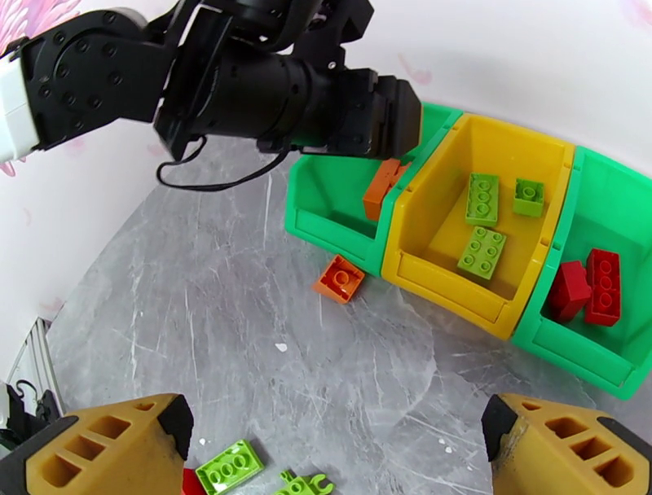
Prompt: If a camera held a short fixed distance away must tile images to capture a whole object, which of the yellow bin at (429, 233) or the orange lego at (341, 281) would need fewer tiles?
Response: The orange lego.

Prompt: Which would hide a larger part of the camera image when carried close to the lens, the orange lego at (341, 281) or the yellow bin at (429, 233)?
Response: The yellow bin.

